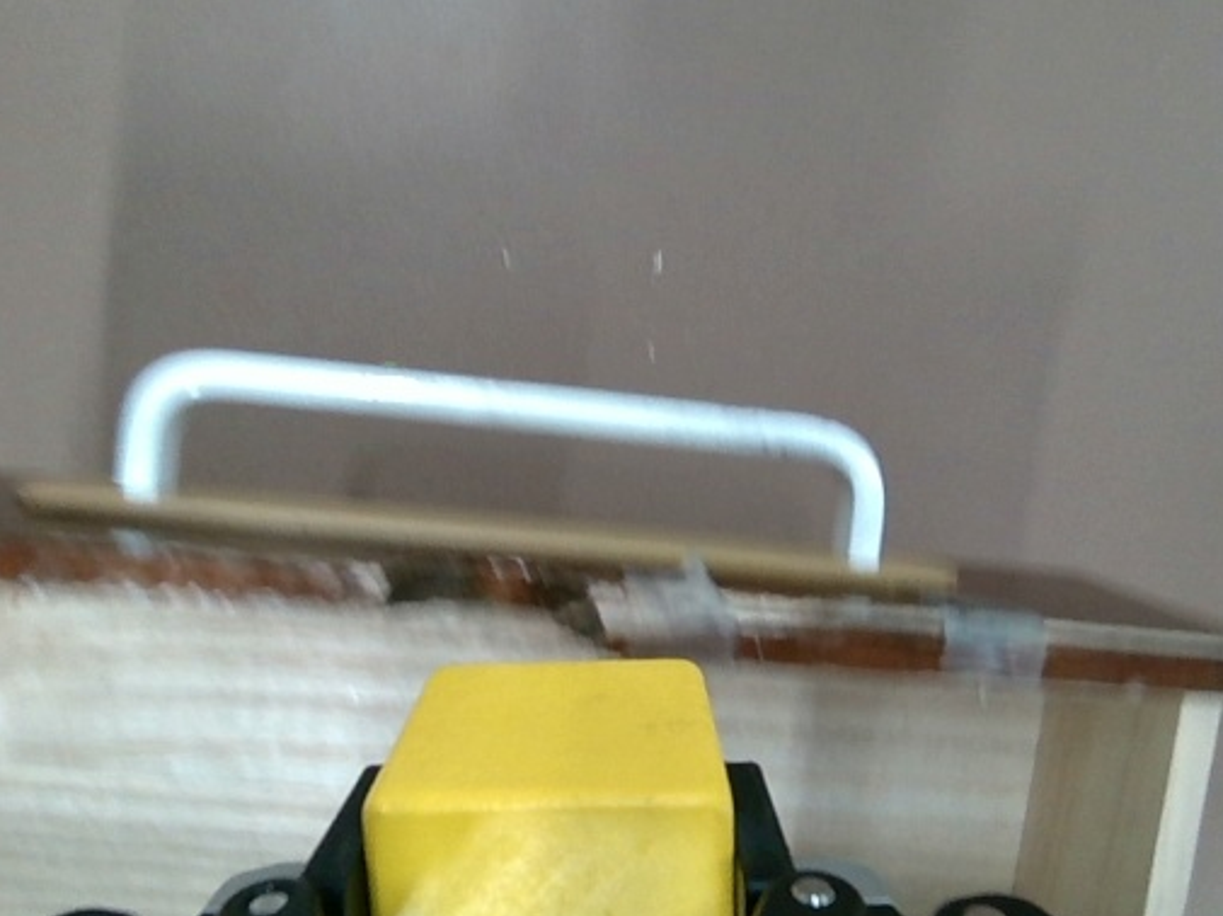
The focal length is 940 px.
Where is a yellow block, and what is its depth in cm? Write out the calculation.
Location: (543, 851)
Edge pixels: (366, 852), (735, 852)
Apparent size = 735 − 366 = 369 px
Physical size ≈ 4.9 cm
Distance = focal length × physical size / apparent size = 940 × 4.9 / 369 = 12.5 cm
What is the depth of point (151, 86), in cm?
31.0
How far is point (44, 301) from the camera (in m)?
0.319
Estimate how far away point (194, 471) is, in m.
0.333
